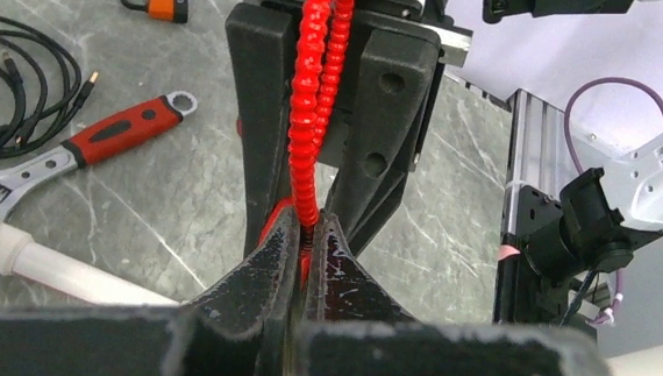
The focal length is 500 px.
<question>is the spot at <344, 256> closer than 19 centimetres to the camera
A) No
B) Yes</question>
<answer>B)</answer>
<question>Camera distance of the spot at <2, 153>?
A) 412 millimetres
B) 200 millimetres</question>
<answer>A)</answer>
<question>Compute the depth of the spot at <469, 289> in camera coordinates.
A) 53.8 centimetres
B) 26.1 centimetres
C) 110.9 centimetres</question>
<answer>A)</answer>
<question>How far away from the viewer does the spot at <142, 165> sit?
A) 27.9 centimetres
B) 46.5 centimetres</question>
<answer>B)</answer>
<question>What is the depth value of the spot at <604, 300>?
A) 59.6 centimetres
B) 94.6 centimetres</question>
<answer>A)</answer>
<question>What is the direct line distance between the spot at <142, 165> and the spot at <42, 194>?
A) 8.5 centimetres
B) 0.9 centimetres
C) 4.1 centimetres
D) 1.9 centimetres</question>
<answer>A)</answer>
